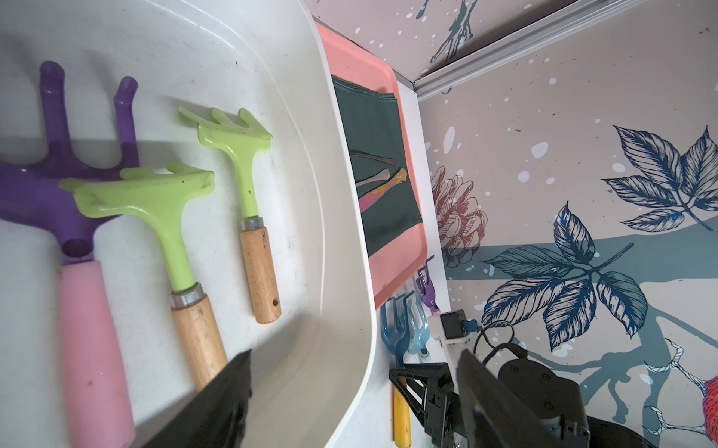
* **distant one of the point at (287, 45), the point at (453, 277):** the point at (453, 277)
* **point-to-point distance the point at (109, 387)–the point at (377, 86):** 0.497 m
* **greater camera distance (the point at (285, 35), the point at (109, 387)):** the point at (285, 35)
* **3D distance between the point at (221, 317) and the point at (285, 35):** 0.242 m
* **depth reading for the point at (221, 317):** 0.209 m
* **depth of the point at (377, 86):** 0.474 m
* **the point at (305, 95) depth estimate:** 0.246 m
